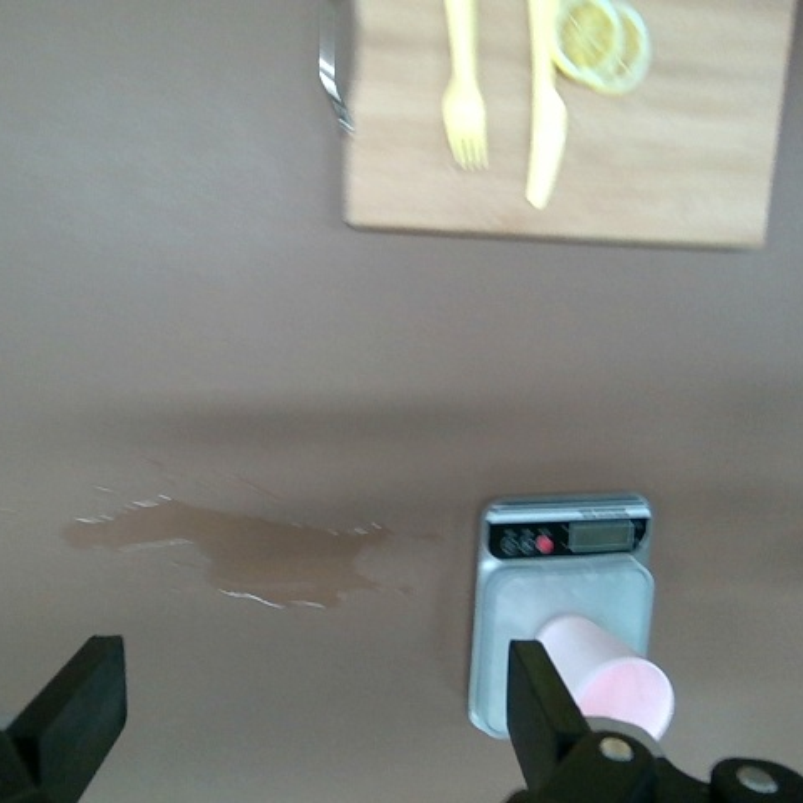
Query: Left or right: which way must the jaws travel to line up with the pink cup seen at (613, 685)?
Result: right
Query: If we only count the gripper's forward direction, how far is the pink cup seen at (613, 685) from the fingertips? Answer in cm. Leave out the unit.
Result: 26
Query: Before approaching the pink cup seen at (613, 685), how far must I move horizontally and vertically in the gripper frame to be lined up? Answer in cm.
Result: right by 18 and down by 15
